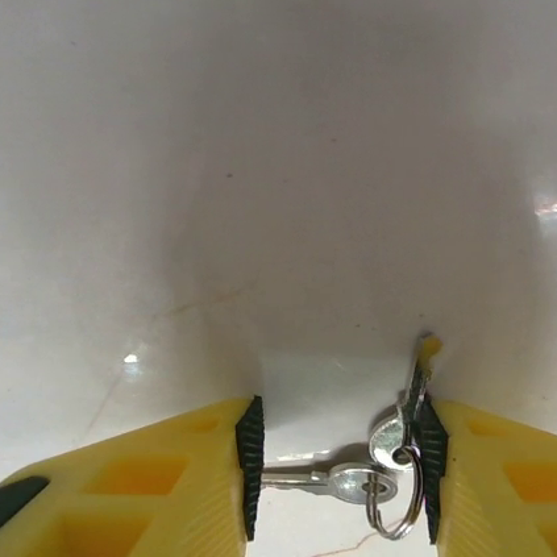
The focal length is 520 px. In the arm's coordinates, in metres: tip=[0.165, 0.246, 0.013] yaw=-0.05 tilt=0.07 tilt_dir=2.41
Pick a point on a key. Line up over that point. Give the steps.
Key: pixel (349, 481)
Spot straight below the gripper: (345, 418)
Gap right in the picture ≈ 0.001 m
Gap up in the picture ≈ -0.015 m
Picture right, in the arm's axes = (cos(yaw), sin(yaw)) = (cos(-0.05), sin(-0.05)) = (0.999, -0.050)
Picture up, in the arm's axes = (-sin(yaw), cos(yaw)) = (0.050, 0.999)
Move = gap right × picture right + gap up × picture up = 0.001 × (0.999, -0.050) + (-0.015) × (0.050, 0.999) = (0.000, -0.015) m
Goal = tip + move = (0.165, 0.246) + (0.000, -0.015) = (0.165, 0.231) m
Length of the move = √(0.000² + (-0.015)²) = 0.015 m
Lined up before the move (within 0.02 m)? 0.015 < 0.02, so yes
